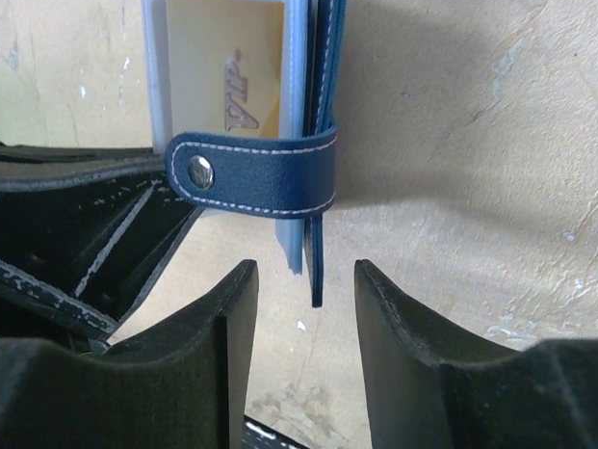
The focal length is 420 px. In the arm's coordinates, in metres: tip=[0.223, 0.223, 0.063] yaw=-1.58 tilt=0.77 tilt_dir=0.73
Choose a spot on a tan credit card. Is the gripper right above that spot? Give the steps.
Tan credit card: at (224, 32)
Going straight down, the gripper lands at: (371, 223)
Error right in the picture ~ -0.044 m
Error up in the picture ~ 0.079 m
Picture right, in the arm's axes = (cos(yaw), sin(yaw)) = (cos(-1.58), sin(-1.58)) = (-0.009, -1.000)
Picture up, in the arm's axes = (-sin(yaw), cos(yaw)) = (1.000, -0.009)
Move = error right * picture right + error up * picture up = -0.044 * (-0.009, -1.000) + 0.079 * (1.000, -0.009) = (0.079, 0.043) m
Goal = tip + move = (0.223, 0.223) + (0.079, 0.043) = (0.302, 0.266) m
Distance to move = sqrt(0.079**2 + 0.043**2) = 0.090 m
Lined up (within 0.02 m)? 0.090 >= 0.02, so no
